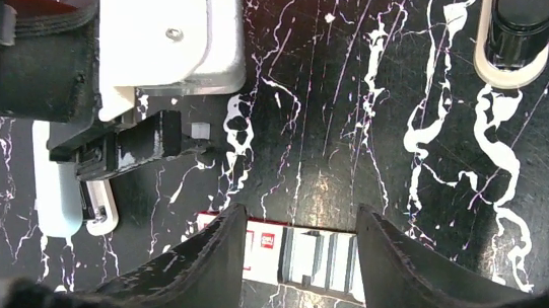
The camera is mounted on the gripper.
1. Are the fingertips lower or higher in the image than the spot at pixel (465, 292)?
higher
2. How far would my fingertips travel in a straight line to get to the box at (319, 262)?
roughly 11 centimeters
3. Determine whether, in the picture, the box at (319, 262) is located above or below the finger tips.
below
